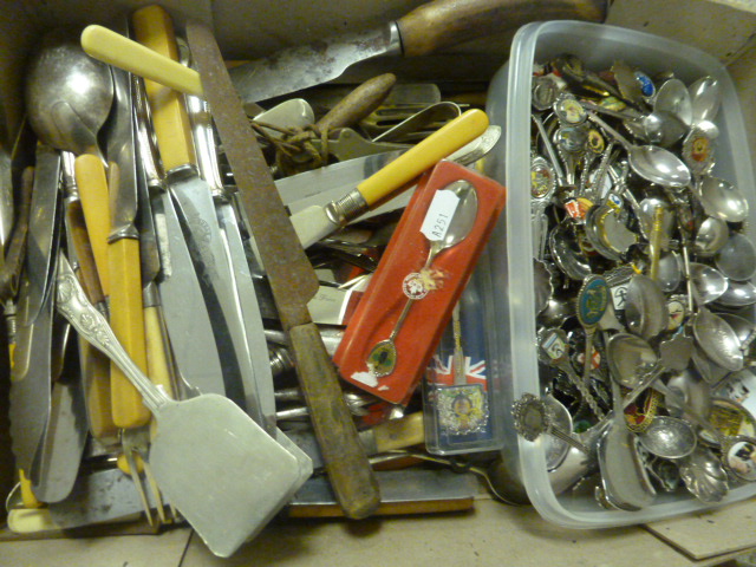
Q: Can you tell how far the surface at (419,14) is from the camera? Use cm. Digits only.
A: 41
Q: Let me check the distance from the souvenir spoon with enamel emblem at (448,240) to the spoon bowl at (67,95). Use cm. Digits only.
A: 26
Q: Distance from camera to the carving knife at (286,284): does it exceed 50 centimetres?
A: No
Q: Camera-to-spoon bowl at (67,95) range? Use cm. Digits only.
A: 37
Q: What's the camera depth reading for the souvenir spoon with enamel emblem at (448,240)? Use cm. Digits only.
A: 37
